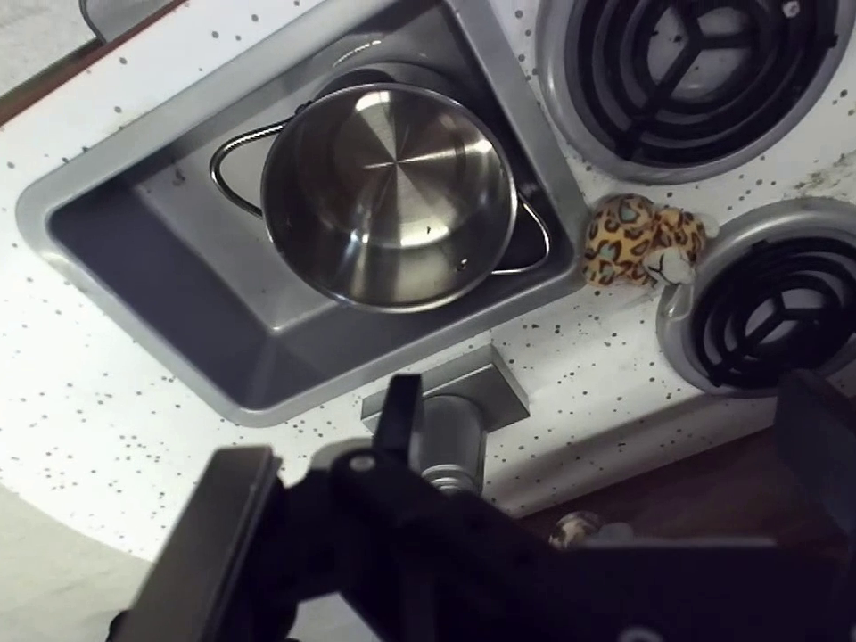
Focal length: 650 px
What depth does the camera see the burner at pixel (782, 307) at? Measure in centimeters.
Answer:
36.6 centimeters
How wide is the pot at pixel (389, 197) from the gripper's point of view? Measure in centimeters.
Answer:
12.8 centimeters
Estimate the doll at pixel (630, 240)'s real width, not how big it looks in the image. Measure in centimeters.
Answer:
6.2 centimeters
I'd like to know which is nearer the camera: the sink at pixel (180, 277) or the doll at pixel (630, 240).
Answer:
the doll
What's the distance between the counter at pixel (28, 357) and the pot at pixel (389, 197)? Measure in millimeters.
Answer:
231 millimeters
